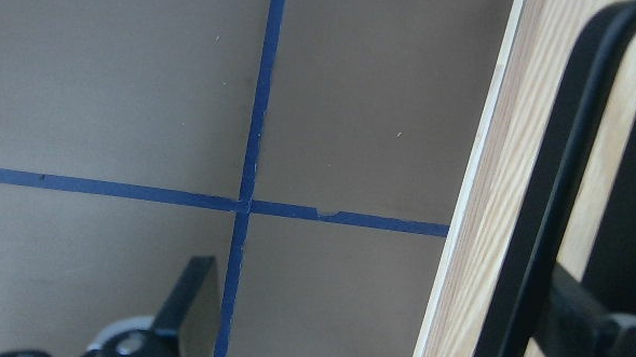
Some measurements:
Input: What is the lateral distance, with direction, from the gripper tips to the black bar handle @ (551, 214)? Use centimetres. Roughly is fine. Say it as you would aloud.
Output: right by four centimetres
